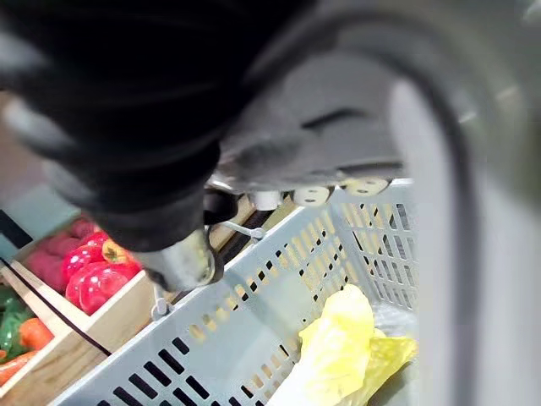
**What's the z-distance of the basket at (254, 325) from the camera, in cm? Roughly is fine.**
24 cm from the camera.

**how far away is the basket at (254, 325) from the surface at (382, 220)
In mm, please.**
My estimate is 164 mm.

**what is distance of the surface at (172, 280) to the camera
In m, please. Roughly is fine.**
The surface at (172, 280) sits about 0.09 m away.

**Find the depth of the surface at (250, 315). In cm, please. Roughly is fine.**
Approximately 24 cm.

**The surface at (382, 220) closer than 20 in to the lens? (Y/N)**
Y

